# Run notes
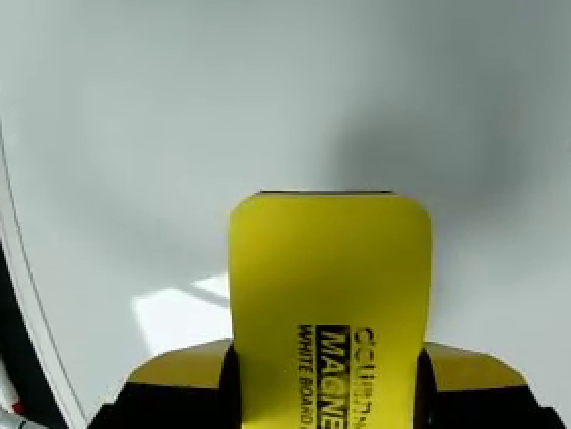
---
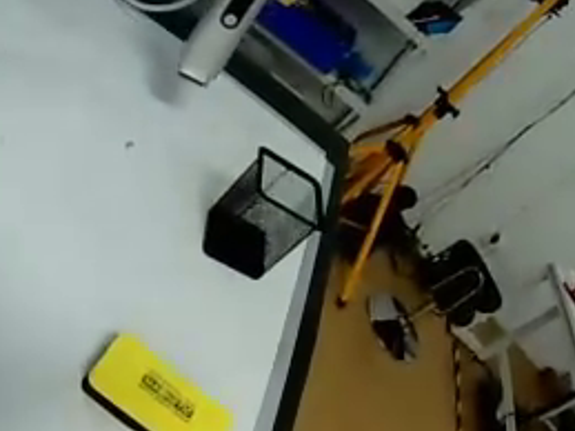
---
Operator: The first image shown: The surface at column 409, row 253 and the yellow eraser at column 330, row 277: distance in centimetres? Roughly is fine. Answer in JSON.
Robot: {"result_cm": 2}
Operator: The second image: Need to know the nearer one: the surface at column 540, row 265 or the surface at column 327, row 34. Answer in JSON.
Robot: {"result": "surface at column 327, row 34"}
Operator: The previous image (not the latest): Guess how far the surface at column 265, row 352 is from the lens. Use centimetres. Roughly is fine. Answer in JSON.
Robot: {"result_cm": 10}
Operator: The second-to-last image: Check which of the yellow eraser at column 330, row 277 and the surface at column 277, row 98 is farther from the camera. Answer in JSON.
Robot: {"result": "surface at column 277, row 98"}
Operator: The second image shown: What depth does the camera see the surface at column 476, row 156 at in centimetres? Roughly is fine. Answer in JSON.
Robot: {"result_cm": 259}
